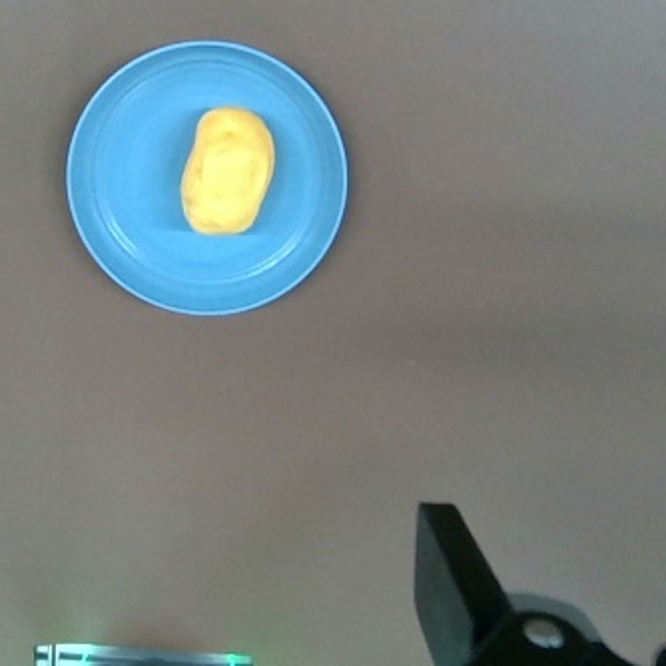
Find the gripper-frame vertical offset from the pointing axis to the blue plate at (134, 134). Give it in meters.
up by 0.088
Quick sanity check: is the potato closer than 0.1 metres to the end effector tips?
No.
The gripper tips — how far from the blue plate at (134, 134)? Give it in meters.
0.415
